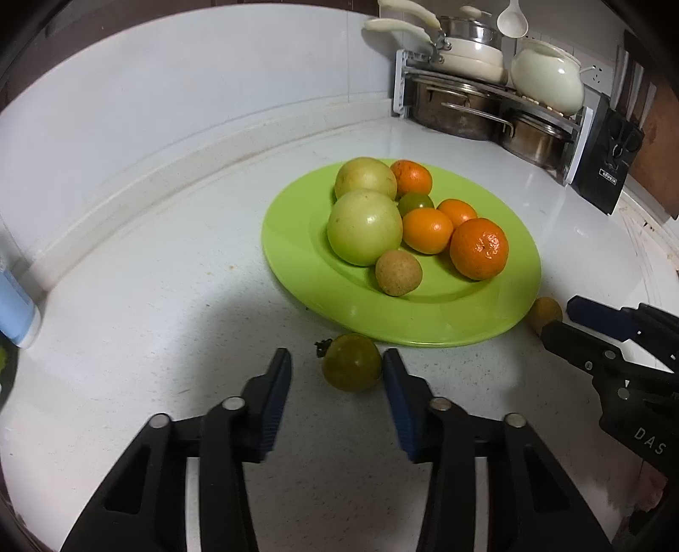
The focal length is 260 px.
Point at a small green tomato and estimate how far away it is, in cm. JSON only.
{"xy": [350, 367], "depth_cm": 10.8}
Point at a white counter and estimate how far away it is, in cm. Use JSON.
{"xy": [149, 272], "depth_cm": 18.3}
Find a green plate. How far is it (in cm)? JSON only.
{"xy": [488, 322], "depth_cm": 12.5}
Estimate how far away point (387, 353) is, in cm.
10.9
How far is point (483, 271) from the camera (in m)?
0.145
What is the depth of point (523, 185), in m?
0.284
